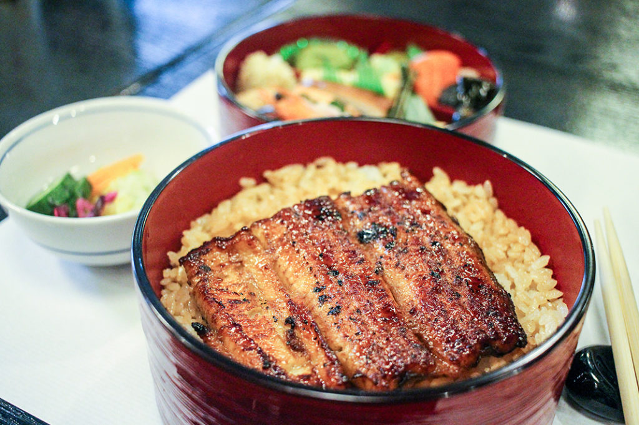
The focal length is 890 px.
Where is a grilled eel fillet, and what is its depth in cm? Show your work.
Position in the image: (354, 292)
Edges: (193, 287), (510, 299)
Size in the image = sqrt((510 - 193)^2 + (299 - 287)^2) = 317 px
Real size ≈ 9.7 cm
Distance = focal length * real size / size in the image = 890 * 9.7 / 317 = 27.2 cm
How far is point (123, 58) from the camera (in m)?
0.501
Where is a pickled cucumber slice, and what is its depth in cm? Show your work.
Position in the image: (60, 194)
Edges: (27, 208), (88, 182)
Size in the image = sqrt((88 - 27)^2 + (208 - 182)^2) = 66 px
Real size ≈ 2.6 cm
Distance = focal length * real size / size in the image = 890 * 2.6 / 66 = 35.1 cm
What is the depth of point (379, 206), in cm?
30.8
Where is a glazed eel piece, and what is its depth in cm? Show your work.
Position in the image: (433, 273)
Edges: (370, 190), (497, 353)
Size in the image = sqrt((497 - 370)^2 + (353 - 190)^2) = 207 px
Real size ≈ 6.5 cm
Distance = focal length * real size / size in the image = 890 * 6.5 / 207 = 27.9 cm
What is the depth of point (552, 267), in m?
0.298
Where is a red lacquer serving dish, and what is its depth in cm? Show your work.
Position in the image: (360, 37)
Edges: (217, 58), (498, 71)
Size in the image = sqrt((498 - 217)^2 + (71 - 58)^2) = 281 px
Real size ≈ 14.7 cm
Distance = focal length * real size / size in the image = 890 * 14.7 / 281 = 46.6 cm
